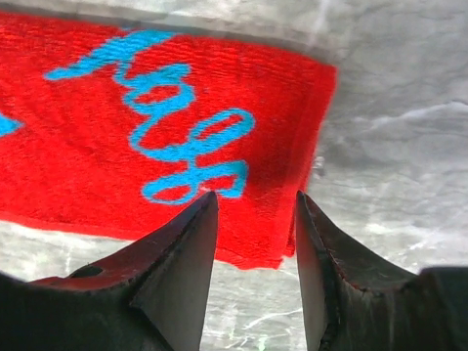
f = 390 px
Operator: how far in front of the tool tip is the red cloth at (44, 156), along the approach
Robot: Approximately 1.0 inches.
Operator: Determine if the red cloth at (44, 156) is positioned left of the end effector. Answer yes or no.
Robot: Yes.
